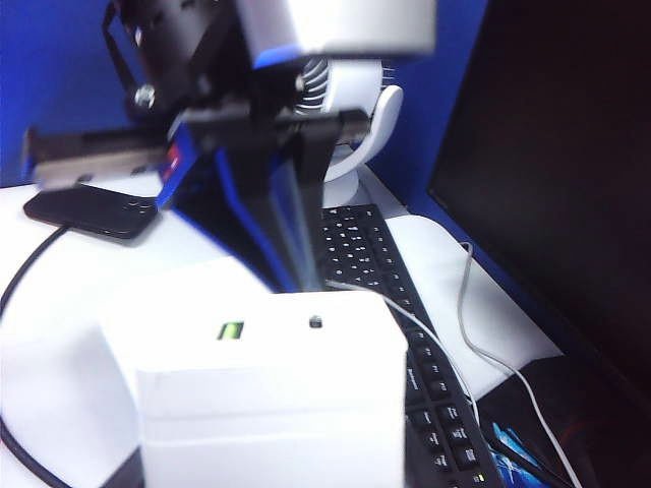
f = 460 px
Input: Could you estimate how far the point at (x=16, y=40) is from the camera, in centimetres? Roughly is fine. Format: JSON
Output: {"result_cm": 57}
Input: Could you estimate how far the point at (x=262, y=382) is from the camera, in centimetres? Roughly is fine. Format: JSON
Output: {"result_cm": 7}
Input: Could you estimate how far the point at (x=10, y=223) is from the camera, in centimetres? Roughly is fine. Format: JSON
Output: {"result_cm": 63}
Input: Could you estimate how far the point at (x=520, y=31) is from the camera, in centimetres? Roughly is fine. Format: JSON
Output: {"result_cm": 36}
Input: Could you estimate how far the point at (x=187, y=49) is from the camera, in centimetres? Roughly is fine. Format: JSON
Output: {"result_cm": 19}
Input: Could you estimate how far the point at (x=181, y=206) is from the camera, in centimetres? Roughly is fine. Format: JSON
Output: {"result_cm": 21}
